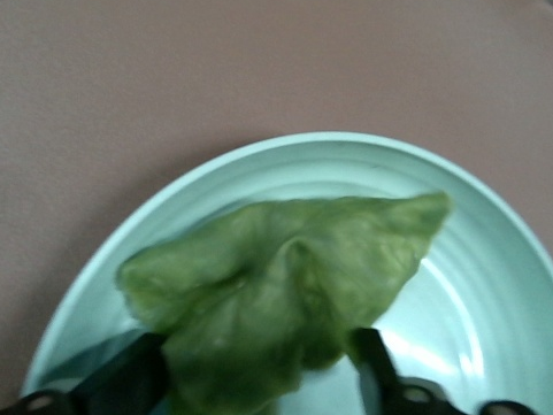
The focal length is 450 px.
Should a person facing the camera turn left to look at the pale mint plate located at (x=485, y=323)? yes
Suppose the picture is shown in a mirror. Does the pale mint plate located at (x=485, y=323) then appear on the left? yes
